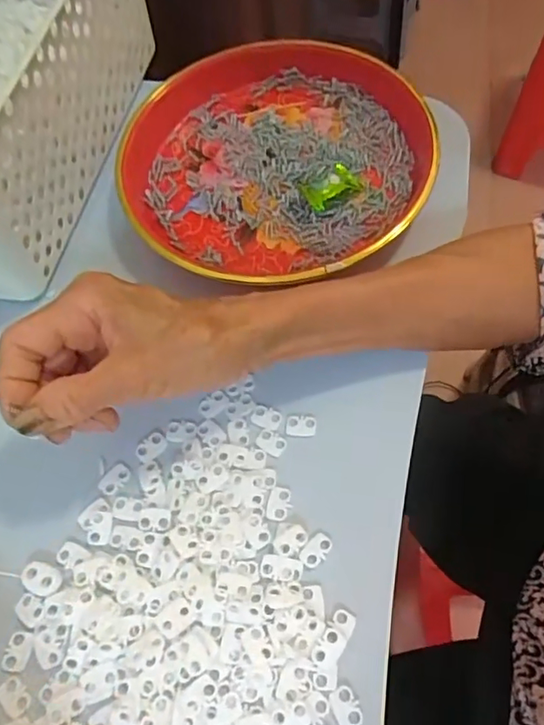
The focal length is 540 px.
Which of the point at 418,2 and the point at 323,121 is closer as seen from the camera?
the point at 323,121

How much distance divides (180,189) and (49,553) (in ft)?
0.863

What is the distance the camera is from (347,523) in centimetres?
29.7

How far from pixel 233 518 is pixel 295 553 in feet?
0.127

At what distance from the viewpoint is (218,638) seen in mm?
271

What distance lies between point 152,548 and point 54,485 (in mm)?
75

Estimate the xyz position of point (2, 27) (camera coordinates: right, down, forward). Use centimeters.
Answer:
(-19.9, -24.8, 43.5)

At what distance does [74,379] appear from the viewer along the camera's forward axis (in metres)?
0.262

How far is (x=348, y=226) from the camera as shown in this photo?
1.236 ft

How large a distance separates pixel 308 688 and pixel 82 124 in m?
0.388

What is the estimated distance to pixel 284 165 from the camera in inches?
16.06

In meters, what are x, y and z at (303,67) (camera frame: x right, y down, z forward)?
(0.027, -0.237, 0.449)

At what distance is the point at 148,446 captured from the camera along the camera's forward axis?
12.88 inches

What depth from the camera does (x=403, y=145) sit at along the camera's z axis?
1.324 ft

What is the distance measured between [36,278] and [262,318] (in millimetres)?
185

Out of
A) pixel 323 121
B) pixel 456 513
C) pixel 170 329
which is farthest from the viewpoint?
pixel 456 513

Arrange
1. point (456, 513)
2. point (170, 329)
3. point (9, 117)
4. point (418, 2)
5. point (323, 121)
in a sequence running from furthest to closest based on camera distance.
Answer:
point (418, 2) > point (456, 513) > point (323, 121) > point (9, 117) > point (170, 329)

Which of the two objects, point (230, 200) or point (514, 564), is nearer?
point (230, 200)

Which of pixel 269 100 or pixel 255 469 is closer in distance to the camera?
pixel 255 469

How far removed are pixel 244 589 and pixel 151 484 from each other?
8.2 centimetres

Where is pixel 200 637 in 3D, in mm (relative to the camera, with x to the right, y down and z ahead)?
(-35, 138, 270)

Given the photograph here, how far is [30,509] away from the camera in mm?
323

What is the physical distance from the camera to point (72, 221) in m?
0.410
